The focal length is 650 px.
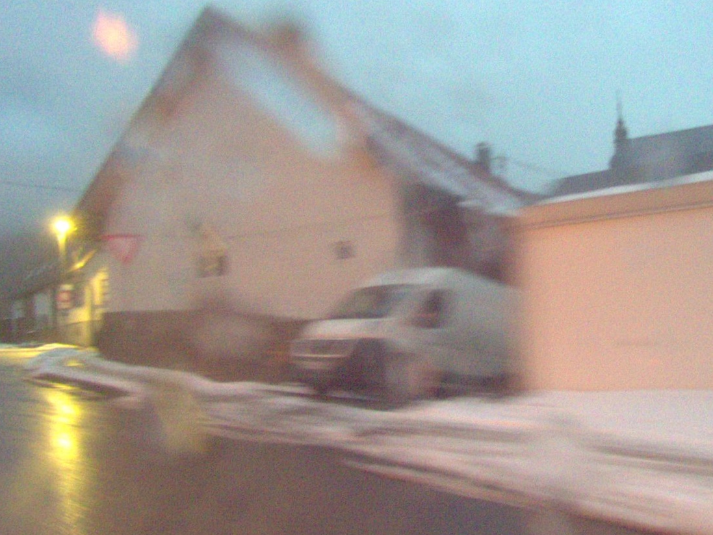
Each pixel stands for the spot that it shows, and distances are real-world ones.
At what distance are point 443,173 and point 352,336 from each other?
327 inches

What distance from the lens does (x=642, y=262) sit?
7.42 metres

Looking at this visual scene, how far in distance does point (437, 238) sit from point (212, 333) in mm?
6340

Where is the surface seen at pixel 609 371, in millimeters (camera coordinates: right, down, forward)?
(3075, 1228, 7511)

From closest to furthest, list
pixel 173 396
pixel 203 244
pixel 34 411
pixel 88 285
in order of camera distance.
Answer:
pixel 34 411 → pixel 173 396 → pixel 203 244 → pixel 88 285

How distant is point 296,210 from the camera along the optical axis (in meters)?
16.8

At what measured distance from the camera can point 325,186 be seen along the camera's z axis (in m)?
16.4

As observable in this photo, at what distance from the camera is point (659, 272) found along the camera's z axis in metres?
7.30

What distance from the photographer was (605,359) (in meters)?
7.56

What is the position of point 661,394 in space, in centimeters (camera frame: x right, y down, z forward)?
(353, 143, 707)

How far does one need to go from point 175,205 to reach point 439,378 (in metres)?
10.9

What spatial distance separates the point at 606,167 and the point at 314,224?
866 centimetres

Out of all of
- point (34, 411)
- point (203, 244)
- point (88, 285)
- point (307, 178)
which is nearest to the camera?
point (34, 411)

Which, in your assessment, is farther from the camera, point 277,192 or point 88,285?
point 88,285

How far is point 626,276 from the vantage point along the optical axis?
24.6 feet

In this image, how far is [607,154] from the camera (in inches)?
300

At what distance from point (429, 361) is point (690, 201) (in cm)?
492

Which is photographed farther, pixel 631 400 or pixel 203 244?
pixel 203 244

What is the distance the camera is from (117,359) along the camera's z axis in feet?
53.8

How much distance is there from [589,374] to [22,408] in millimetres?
8020

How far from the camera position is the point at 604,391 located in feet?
24.6

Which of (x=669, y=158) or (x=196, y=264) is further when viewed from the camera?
(x=196, y=264)

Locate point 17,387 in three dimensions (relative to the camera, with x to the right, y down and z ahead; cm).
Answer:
(-626, 220, 1309)
